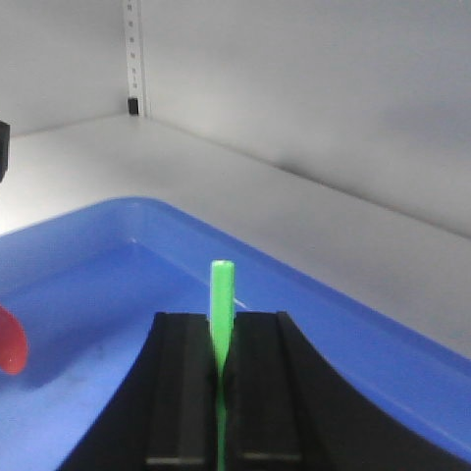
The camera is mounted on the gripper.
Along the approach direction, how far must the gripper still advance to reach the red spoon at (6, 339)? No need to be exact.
103 mm.
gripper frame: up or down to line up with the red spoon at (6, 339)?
Down.
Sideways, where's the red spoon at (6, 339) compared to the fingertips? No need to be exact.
104 mm to the left.
